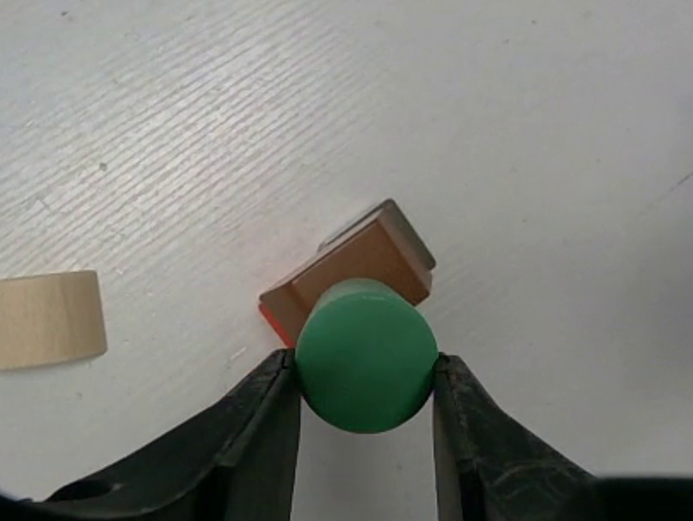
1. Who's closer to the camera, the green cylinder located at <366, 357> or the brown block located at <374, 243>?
The green cylinder.
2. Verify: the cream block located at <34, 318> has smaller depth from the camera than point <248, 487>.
No.
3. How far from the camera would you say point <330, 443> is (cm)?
25.8 cm.
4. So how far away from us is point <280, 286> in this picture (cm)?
20.6 cm.
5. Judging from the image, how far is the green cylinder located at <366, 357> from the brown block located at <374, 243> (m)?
0.074 m.
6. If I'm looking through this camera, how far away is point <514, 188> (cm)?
26.8 cm.
